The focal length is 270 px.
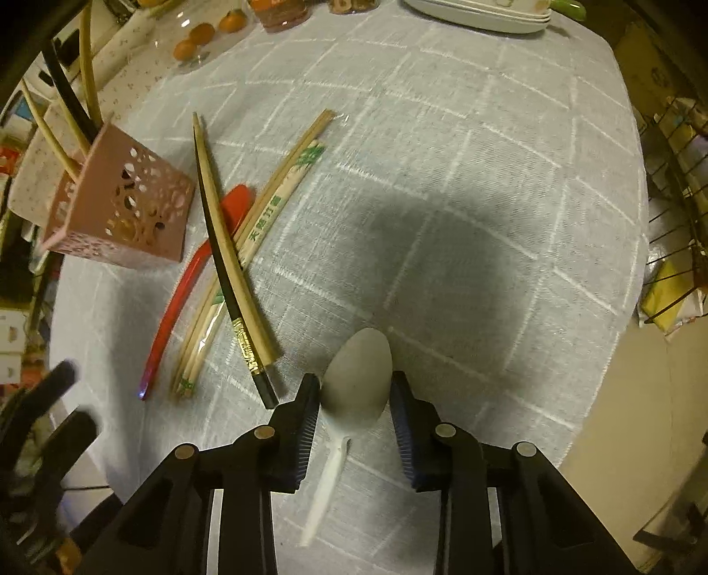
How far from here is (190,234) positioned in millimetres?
168

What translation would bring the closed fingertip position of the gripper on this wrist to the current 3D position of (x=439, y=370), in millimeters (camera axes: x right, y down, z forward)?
(41, -6, 1)

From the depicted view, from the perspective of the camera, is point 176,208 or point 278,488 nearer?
point 278,488

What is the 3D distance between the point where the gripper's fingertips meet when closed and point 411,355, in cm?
3.1

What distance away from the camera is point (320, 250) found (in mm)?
147

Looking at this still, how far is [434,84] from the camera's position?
0.14 metres

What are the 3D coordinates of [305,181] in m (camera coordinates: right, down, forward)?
(-0.031, -0.079, 0.151)

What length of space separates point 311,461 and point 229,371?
0.07 meters

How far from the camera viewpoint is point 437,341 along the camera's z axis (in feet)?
0.43

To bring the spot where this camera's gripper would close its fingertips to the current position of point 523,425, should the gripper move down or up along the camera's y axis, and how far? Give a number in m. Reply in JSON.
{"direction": "down", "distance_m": 0.026}

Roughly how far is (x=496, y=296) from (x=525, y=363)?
0.129 ft

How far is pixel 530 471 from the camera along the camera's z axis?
0.182ft

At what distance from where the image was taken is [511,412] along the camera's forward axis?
0.396 feet

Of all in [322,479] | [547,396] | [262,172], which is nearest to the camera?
[547,396]

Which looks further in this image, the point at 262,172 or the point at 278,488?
the point at 262,172

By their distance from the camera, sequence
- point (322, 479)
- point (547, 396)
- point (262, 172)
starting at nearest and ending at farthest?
point (547, 396) → point (322, 479) → point (262, 172)

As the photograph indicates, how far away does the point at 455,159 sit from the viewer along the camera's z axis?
0.14 meters

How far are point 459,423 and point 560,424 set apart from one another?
6.5 cm

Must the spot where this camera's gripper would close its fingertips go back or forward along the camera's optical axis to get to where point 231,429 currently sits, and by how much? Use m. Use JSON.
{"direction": "forward", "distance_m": 0.022}

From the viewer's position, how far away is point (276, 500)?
5.62 inches

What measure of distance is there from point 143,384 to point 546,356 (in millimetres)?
284

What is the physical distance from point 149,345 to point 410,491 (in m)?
0.21

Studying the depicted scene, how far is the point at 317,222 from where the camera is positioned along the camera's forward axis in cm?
14.8

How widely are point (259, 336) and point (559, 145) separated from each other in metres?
0.23

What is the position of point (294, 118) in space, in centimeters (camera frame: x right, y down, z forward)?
(-4.4, -13.9, 15.8)

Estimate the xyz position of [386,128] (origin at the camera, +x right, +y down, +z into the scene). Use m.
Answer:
(0.019, -0.116, 0.144)

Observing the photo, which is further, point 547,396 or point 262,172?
point 262,172
